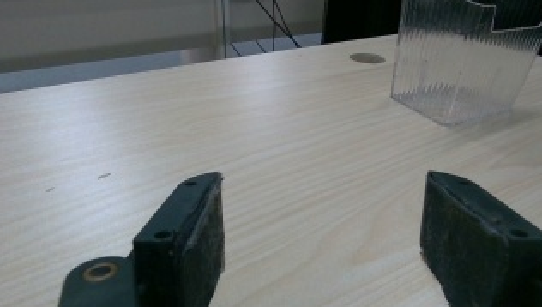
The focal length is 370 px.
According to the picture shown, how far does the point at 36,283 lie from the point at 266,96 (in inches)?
10.33

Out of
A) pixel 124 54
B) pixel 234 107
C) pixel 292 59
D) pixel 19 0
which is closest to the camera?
pixel 234 107

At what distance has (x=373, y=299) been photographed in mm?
178

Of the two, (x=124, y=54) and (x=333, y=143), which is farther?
(x=124, y=54)

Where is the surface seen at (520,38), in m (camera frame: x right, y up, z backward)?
(0.216, 0.100, -0.312)

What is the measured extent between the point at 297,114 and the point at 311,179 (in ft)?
0.352

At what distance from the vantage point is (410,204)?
0.241 meters

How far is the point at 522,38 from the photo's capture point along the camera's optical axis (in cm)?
31.2

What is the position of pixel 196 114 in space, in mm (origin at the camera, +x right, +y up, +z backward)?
(-68, 36, -351)

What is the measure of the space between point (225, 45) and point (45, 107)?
1451 mm

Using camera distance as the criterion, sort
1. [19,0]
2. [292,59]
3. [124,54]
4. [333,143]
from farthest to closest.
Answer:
[124,54] → [19,0] → [292,59] → [333,143]

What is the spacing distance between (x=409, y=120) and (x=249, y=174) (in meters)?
0.173

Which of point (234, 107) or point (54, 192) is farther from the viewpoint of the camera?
point (234, 107)

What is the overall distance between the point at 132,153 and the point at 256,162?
0.308 ft

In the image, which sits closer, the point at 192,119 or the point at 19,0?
the point at 192,119

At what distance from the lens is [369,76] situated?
0.453 m

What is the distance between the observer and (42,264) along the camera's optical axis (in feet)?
0.642

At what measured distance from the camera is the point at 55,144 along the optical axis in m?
0.298

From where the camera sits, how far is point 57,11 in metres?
1.372

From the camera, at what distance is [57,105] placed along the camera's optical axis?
1.179 feet

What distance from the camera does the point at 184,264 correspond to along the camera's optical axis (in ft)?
0.233

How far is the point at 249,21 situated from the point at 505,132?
60.82 inches

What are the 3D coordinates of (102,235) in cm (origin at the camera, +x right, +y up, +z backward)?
(-9.5, -4.7, -21.4)
